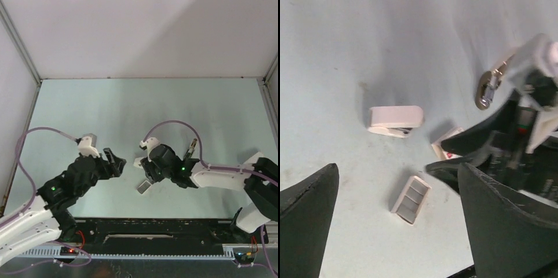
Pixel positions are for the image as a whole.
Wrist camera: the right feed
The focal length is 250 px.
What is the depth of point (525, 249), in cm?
6.9
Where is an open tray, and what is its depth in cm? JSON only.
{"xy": [411, 199], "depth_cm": 31.9}
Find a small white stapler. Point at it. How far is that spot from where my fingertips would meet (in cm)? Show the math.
Where the fingertips would meet: at (398, 169), depth ≈ 14.9 cm
Small white stapler: at (396, 120), depth ≈ 28.6 cm
Forward = object depth - fingertip depth = 28.6 - 14.9 = 13.7 cm
Right of the fingertips ≈ -0.5 cm
Down from the fingertips ≈ -3.9 cm
Distance = √(forward² + right² + down²) = √(13.7² + (-0.5)² + (-3.9)²) = 14.3 cm
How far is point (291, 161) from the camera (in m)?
0.263
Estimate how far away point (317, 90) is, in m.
0.292
